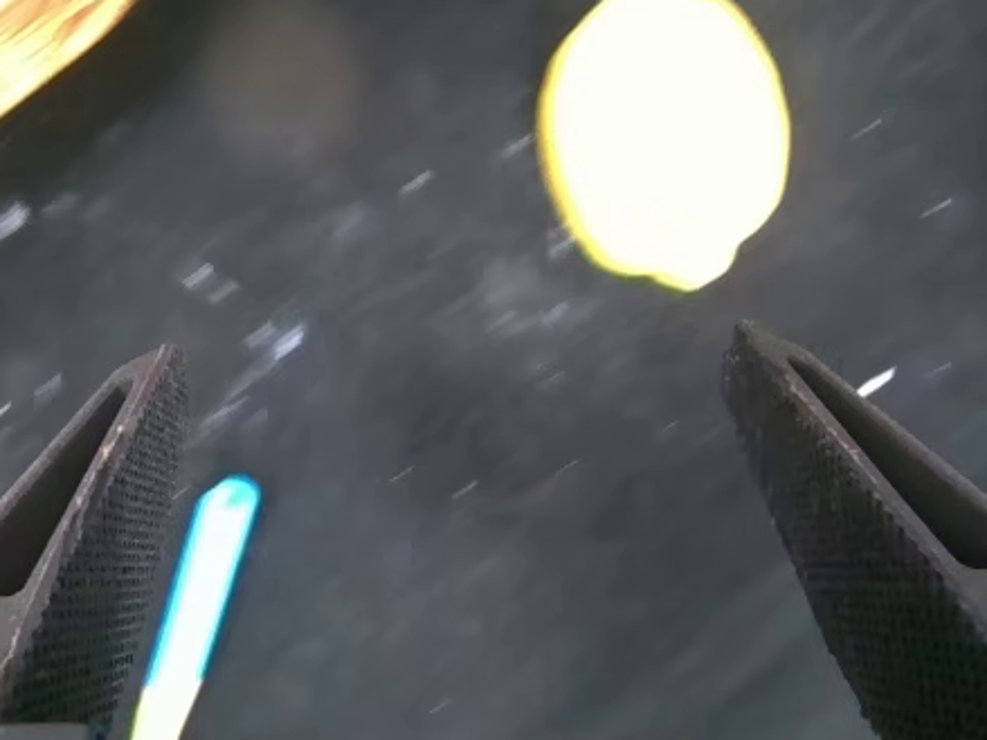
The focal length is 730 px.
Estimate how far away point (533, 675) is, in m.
0.289
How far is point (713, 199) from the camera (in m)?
0.208
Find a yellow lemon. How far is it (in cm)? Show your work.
Position in the image: (664, 127)
Edges: (538, 137), (788, 137)
Apparent span = 788 - 538 = 250 px
True span: about 7.3 cm
Distance = focal length * true span / apparent span = 730 * 7.3 / 250 = 21.3 cm
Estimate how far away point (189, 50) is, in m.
0.218
